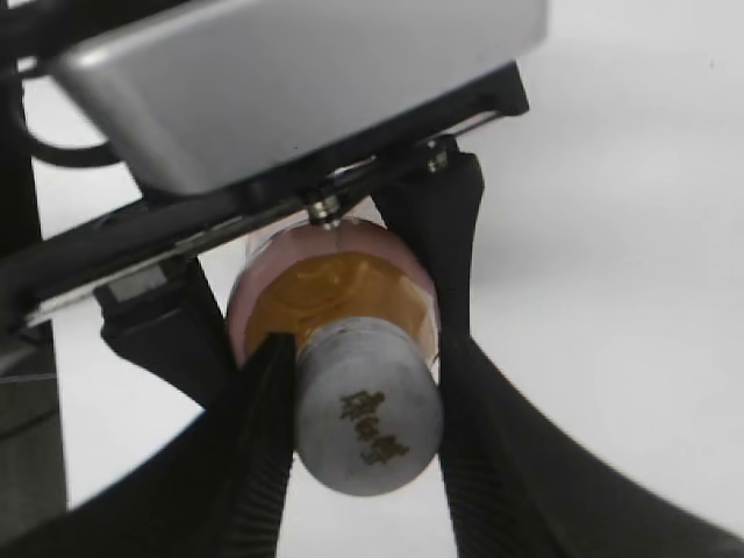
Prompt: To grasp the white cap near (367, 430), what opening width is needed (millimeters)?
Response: Roughly 25 mm

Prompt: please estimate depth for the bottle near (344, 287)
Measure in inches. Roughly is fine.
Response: Roughly 5 in

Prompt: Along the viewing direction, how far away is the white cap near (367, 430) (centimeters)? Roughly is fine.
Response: Roughly 10 cm

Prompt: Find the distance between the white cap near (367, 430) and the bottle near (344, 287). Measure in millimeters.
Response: Roughly 43 mm

